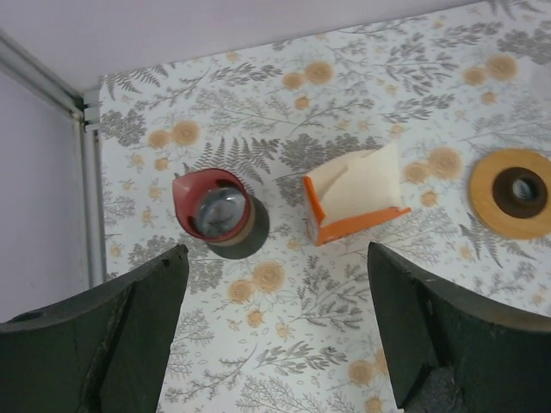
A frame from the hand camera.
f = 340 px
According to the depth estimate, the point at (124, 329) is 8.8 centimeters from the camera.
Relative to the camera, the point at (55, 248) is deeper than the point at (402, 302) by 35.4 centimeters.
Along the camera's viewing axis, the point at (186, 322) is 43.1 centimeters out.
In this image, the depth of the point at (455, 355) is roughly 7.4 centimeters.
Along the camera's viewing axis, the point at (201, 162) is 48.0 centimeters out.
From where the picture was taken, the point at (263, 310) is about 42.8 centimeters away.
